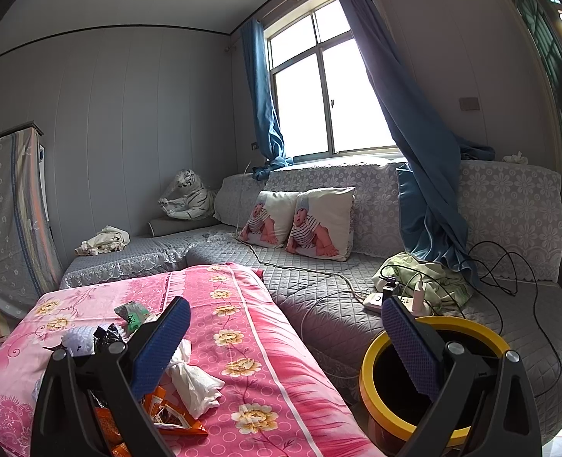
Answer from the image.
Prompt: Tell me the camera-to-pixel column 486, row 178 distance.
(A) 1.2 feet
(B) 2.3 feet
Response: (B)

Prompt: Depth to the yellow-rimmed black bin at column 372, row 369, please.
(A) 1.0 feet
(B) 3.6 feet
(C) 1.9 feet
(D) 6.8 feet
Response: (A)

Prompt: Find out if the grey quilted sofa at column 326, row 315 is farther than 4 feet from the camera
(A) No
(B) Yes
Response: (A)

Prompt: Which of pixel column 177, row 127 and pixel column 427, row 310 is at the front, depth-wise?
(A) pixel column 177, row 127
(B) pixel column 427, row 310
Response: (B)

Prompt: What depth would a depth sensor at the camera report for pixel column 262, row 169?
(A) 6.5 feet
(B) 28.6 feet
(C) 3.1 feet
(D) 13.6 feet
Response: (A)

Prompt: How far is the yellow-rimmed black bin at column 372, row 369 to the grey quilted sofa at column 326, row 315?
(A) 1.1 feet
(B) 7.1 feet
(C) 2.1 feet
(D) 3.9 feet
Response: (A)

